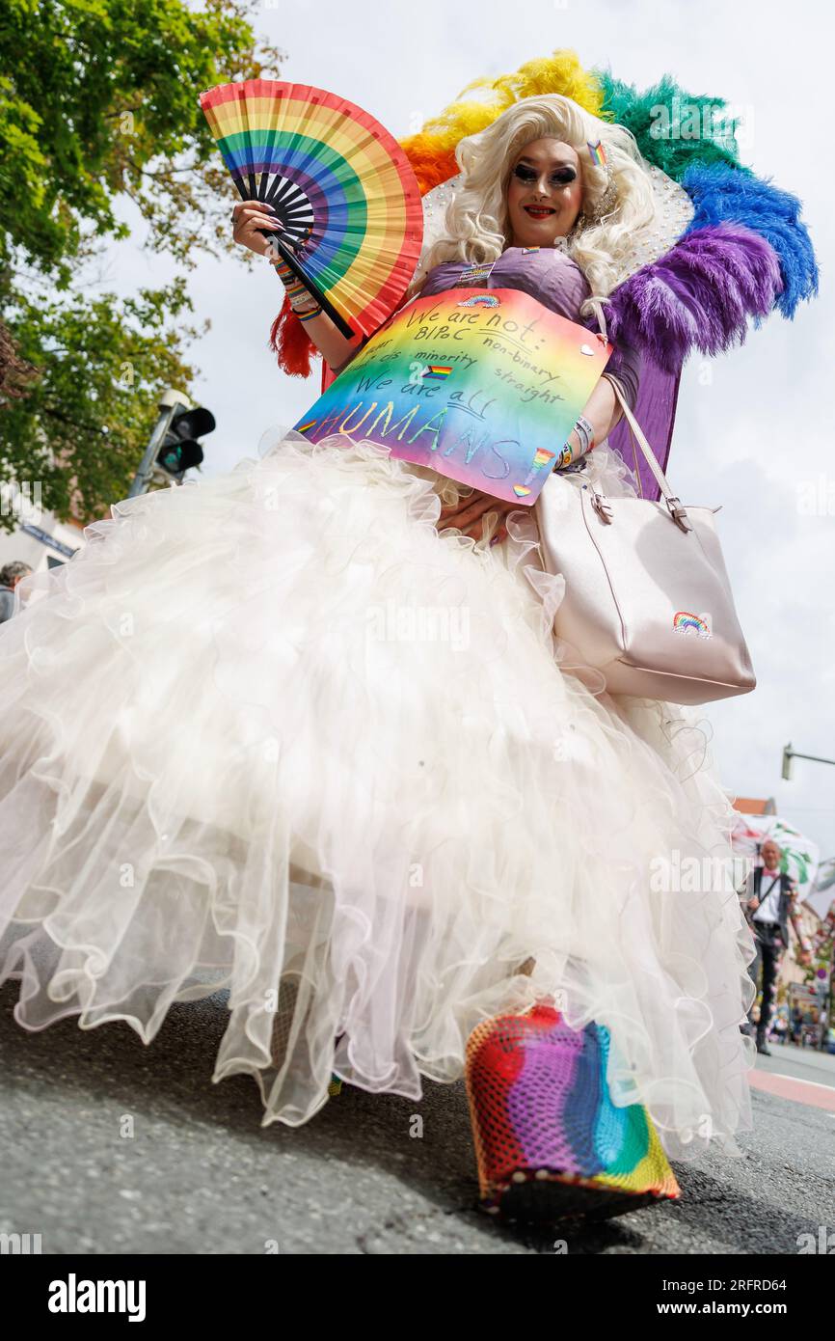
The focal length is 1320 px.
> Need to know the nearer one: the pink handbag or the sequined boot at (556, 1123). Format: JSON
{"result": "sequined boot"}
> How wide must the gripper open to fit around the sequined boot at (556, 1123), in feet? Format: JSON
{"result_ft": 0.6}
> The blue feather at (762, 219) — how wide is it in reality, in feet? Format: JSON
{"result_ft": 0.6}
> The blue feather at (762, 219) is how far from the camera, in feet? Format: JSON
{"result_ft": 6.9}
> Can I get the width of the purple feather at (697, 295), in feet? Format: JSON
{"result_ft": 0.6}
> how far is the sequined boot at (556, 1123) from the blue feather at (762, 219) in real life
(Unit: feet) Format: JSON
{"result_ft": 4.8}
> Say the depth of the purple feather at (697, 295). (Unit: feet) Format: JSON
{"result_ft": 6.6}
